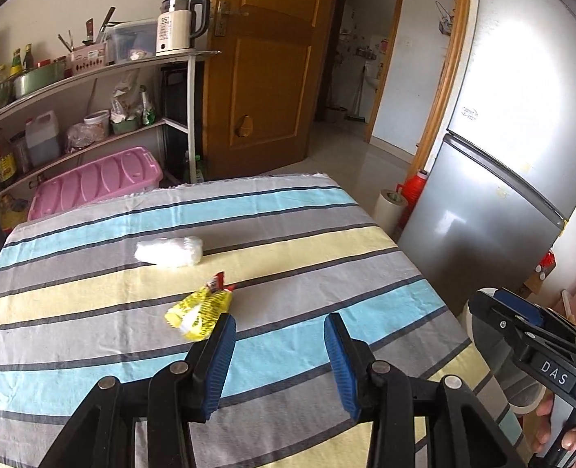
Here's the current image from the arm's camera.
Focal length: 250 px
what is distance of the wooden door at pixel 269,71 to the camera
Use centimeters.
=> Around 109.6 cm.
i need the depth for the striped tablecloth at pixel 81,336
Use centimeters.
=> About 15.5 cm from the camera.
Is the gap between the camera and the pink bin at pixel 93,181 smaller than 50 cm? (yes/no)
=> No
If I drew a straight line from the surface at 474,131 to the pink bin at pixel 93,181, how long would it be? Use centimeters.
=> Just about 123.3 cm.
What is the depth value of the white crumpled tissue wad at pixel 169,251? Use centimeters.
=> About 22.8 cm from the camera.
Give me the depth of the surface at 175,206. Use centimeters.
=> Roughly 31.6 cm.
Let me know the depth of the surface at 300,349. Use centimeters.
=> It's about 19.2 cm away.
